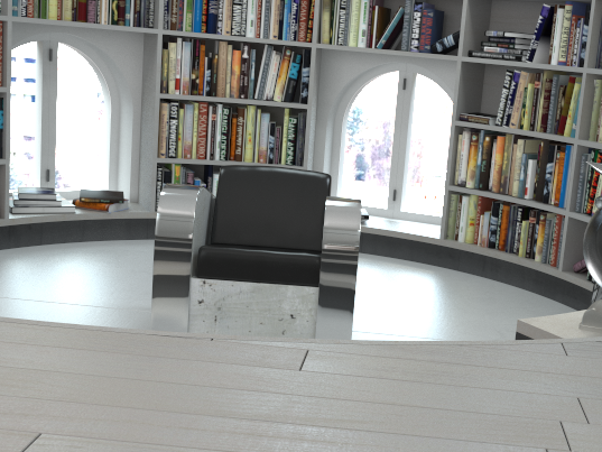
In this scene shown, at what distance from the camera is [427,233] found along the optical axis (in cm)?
619

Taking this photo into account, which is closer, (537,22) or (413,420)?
(413,420)

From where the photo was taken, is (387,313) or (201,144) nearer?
(387,313)

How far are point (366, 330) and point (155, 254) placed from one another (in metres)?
1.11

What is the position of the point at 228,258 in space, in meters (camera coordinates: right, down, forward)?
(-0.29, 0.13, 4.06)

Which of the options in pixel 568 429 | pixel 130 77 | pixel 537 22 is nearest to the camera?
pixel 568 429

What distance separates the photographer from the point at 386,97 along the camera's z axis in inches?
1152

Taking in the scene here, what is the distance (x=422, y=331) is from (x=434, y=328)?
3.8 inches

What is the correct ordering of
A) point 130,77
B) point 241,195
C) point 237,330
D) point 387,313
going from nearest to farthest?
point 237,330, point 241,195, point 387,313, point 130,77

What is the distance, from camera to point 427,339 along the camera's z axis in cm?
452

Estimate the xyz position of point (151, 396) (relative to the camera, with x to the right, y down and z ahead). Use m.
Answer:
(-0.24, 0.28, 1.67)

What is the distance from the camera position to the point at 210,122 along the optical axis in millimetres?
6271

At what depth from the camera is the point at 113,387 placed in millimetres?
1698

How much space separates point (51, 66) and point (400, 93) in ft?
13.9

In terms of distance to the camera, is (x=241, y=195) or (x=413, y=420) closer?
(x=413, y=420)

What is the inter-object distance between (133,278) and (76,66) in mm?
20308

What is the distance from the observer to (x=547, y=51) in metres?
5.59

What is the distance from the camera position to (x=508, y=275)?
573 centimetres

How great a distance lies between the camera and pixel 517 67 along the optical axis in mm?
5947

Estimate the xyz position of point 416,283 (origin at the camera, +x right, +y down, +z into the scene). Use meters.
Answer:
(0.66, 0.32, 5.61)

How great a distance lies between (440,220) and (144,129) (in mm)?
1993

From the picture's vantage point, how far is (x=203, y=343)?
1965 millimetres

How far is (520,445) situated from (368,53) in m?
5.13
